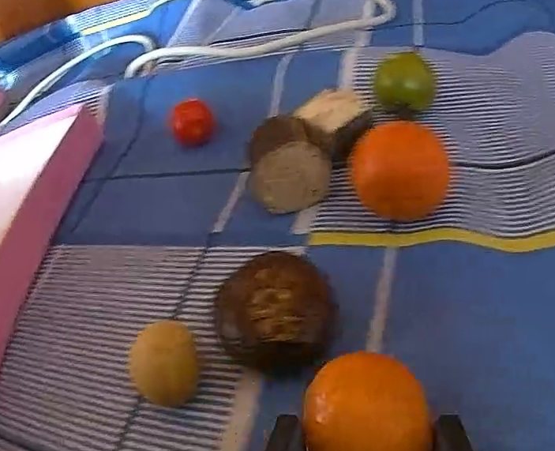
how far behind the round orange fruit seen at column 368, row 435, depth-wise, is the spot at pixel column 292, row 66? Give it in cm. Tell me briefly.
The spot at pixel column 292, row 66 is 18.6cm farther back.
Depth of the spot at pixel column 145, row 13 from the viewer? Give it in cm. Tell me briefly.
46.5cm or so.
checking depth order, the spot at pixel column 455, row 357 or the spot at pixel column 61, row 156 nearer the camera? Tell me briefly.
The spot at pixel column 455, row 357 is closer.
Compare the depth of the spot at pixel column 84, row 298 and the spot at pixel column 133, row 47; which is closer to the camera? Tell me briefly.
the spot at pixel column 84, row 298
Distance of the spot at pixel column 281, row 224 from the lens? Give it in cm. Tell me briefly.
I'd estimate 20.7cm.
